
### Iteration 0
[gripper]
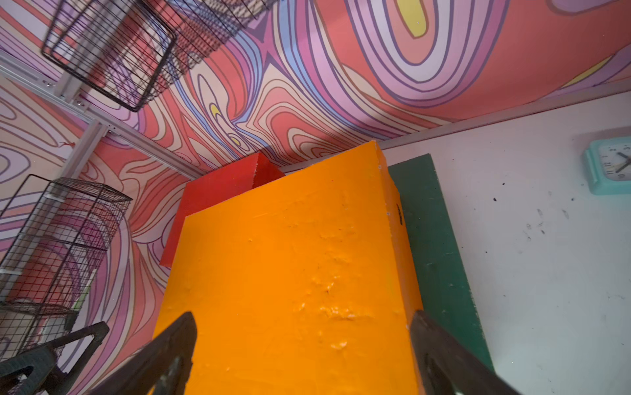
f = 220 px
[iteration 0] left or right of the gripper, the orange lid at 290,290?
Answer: Left for the orange lid at 290,290.
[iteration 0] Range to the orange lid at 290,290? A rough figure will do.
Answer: 211 millimeters or so.

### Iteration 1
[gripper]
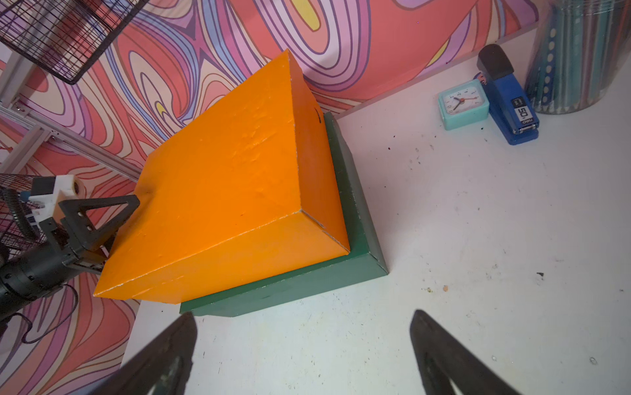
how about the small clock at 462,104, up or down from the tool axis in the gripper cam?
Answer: Needs to go up.
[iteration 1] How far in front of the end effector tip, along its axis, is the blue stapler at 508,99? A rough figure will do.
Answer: I'd say 294 millimeters.
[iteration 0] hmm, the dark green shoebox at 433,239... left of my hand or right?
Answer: right
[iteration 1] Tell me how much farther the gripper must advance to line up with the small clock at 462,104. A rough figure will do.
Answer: Estimated 344 millimeters.
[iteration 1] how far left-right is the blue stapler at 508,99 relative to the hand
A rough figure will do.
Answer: Roughly 300 millimeters to the right.
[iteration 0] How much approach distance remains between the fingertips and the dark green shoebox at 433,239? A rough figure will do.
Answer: Approx. 157 millimeters.
